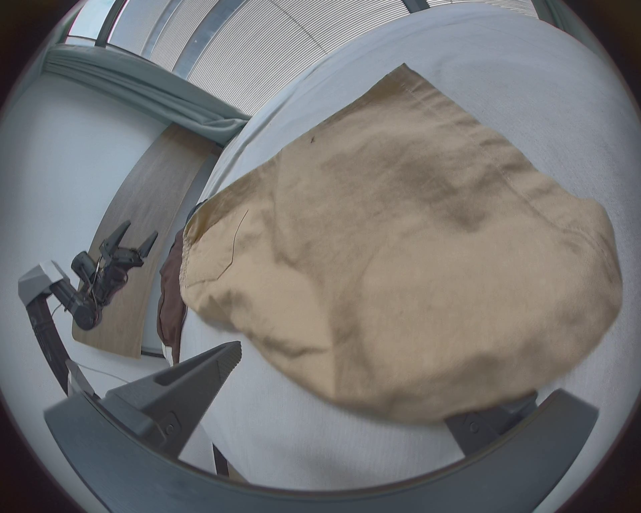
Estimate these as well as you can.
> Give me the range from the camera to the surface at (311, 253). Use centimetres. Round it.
14
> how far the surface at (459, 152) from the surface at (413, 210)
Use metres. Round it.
0.05
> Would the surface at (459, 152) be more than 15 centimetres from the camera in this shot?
No.
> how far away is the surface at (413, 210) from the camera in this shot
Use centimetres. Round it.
10
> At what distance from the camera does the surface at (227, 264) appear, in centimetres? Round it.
20
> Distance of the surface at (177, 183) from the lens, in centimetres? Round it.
84
